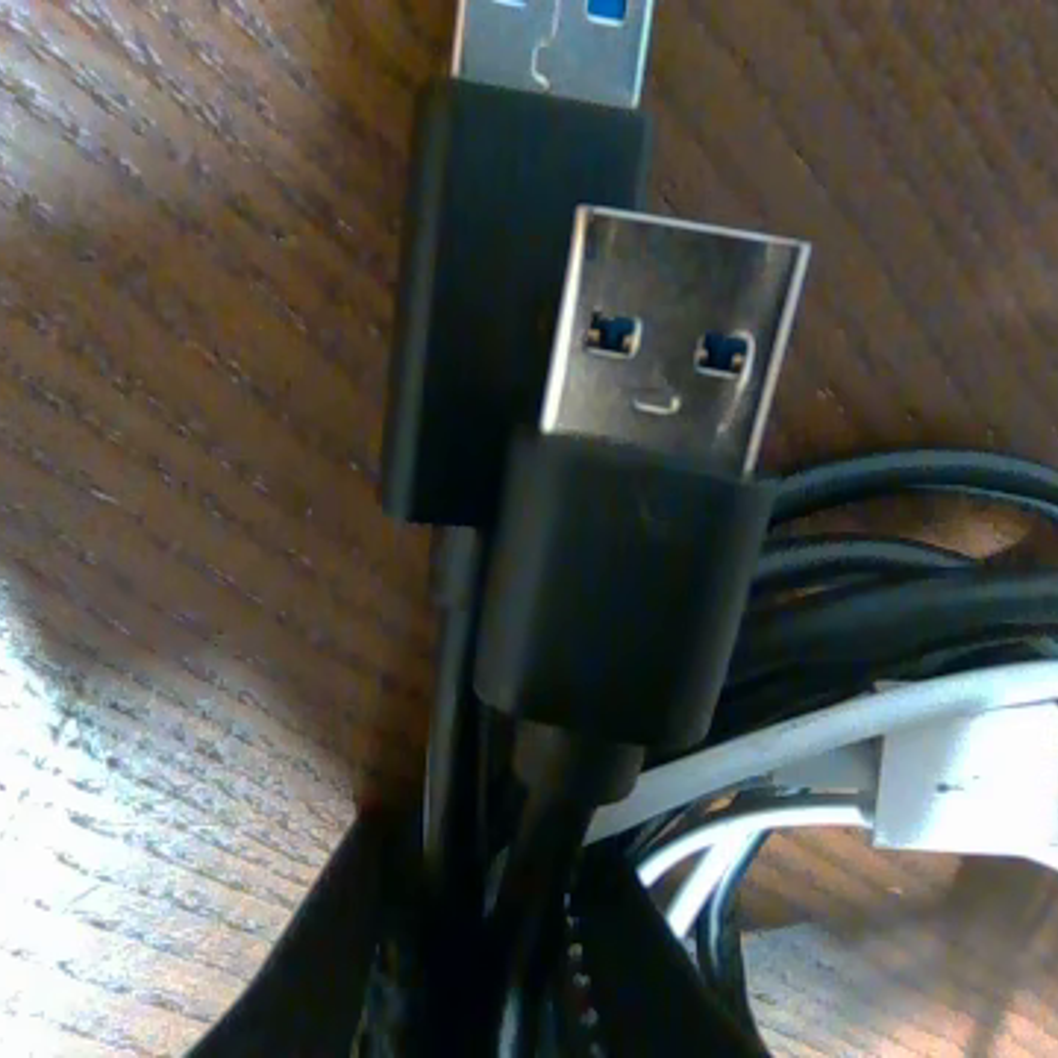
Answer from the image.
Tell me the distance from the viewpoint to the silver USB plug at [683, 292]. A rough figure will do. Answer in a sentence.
The z-distance from the camera to the silver USB plug at [683, 292] is 5 centimetres.
